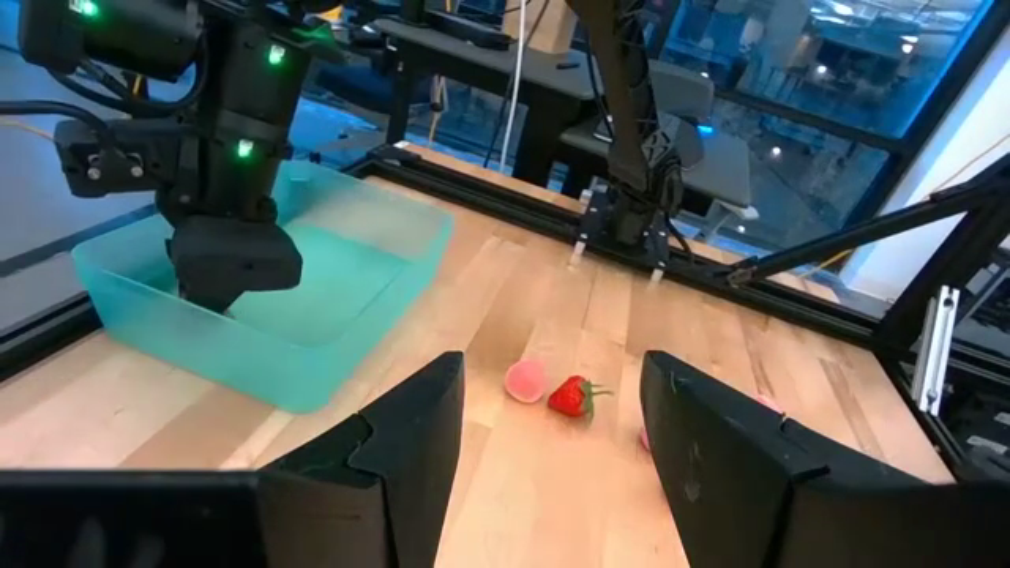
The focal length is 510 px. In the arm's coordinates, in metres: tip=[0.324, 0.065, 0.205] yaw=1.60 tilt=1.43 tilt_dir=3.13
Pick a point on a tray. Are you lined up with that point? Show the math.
Tray: at (332, 355)
Where the gripper would land if lowered straight down: below the image
Gap right in the image: about -0.089 m
Gap up in the image: about 0.181 m
Image right, in the arm's axes = (cos(yaw), sin(yaw)) = (cos(1.60), sin(1.60)) = (-0.029, 1.000)
Image up, in the arm's axes = (-sin(yaw), cos(yaw)) = (-1.000, -0.029)
Move = gap right * image right + gap up * image up = -0.089 * (-0.029, 1.000) + 0.181 * (-1.000, -0.029) = (-0.178, -0.094) m
Goal = tip + move = (0.324, 0.065) + (-0.178, -0.094) = (0.146, -0.029) m
Distance to move = sqrt((-0.178)^2 + (-0.094)^2) = 0.201 m
Lined up (within 0.02 m)? 0.201 >= 0.02, so no
